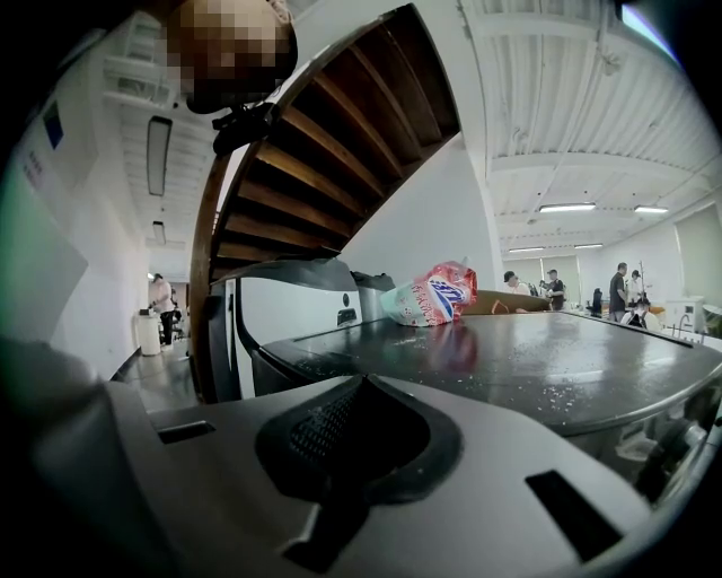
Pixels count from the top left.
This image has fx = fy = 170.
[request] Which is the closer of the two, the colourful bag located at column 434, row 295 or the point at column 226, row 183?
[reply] the colourful bag located at column 434, row 295
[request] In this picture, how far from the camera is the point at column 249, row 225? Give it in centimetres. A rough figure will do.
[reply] roughly 127 centimetres
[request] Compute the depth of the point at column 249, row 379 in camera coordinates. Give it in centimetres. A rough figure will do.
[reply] roughly 50 centimetres
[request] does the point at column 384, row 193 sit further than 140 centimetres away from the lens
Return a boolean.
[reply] true
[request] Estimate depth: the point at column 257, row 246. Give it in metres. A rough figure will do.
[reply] roughly 1.56 metres
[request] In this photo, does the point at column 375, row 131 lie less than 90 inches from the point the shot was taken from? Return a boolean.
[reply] true
